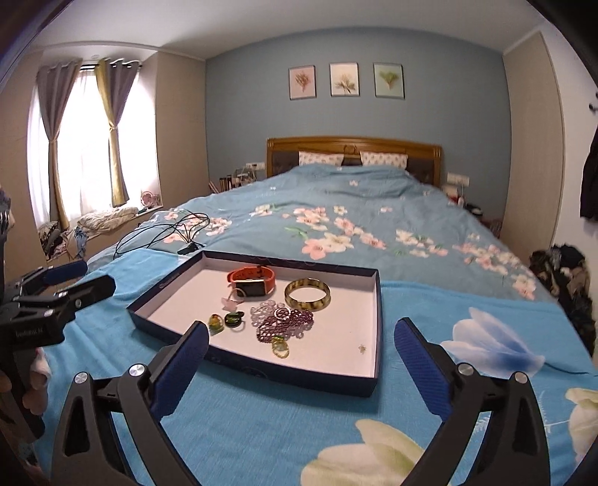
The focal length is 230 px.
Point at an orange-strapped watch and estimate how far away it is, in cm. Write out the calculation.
Location: (254, 287)
Endpoints: (231, 282), (274, 280)
Apparent span = sqrt((274 - 231)^2 + (282 - 280)^2) = 43 px
True span: about 6.1 cm
Depth = focal length * true span / apparent span = 230 * 6.1 / 43 = 32.6 cm
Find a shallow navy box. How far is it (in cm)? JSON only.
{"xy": [337, 355], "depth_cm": 22.0}
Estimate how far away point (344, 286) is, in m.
0.330
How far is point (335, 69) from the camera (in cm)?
173.6
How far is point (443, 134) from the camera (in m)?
1.678
